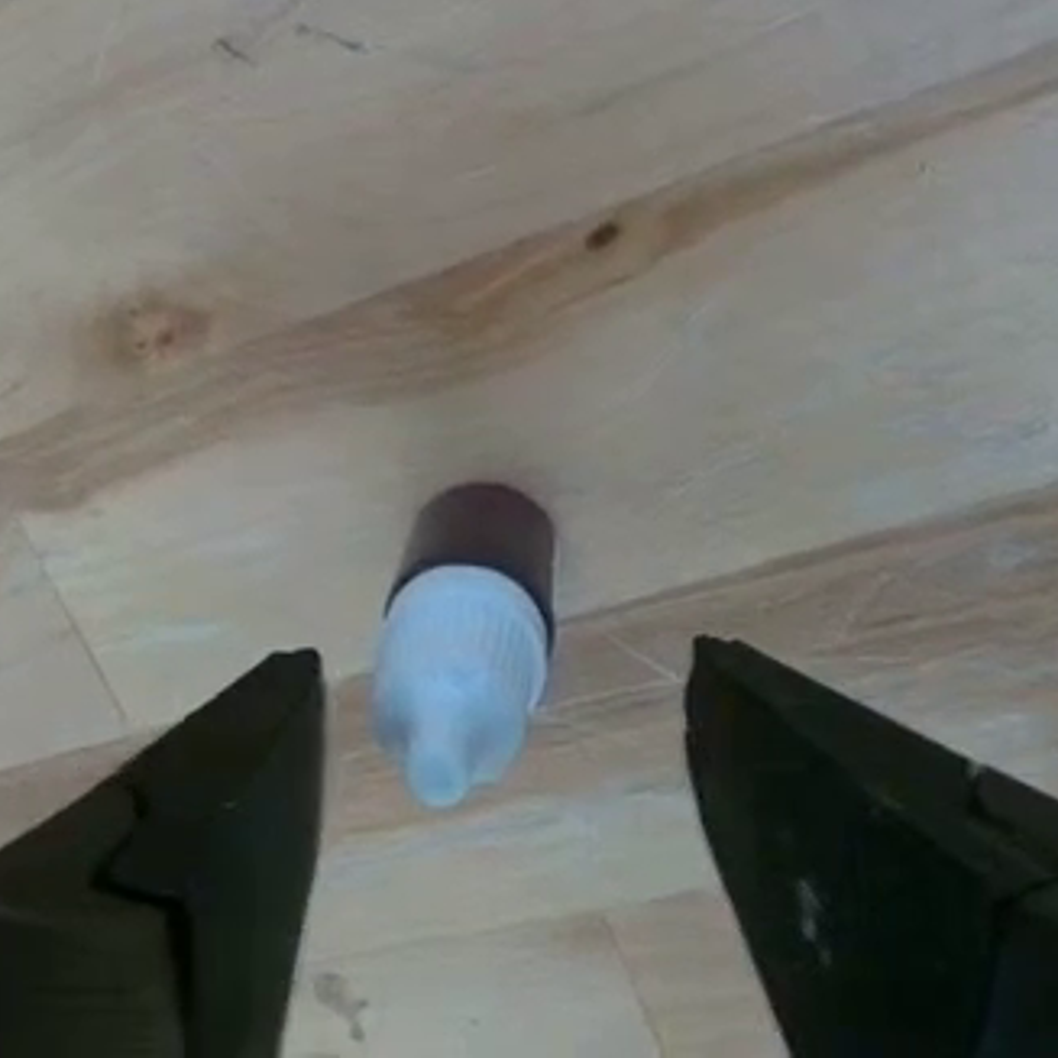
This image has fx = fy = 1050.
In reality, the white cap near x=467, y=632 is 1.5 centimeters wide.
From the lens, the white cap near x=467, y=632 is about 9.9 centimeters away.
